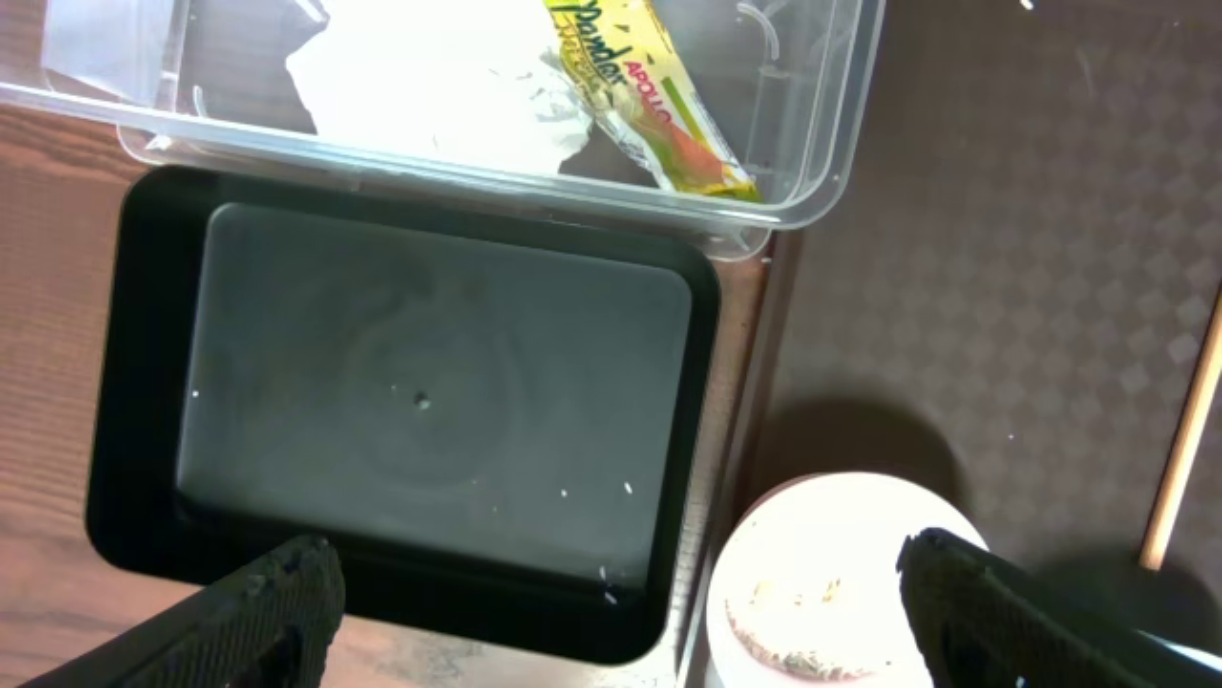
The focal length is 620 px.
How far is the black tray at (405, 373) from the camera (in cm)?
28.6
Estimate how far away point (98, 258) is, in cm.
32.3
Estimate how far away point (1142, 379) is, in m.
0.284
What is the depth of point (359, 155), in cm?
20.5
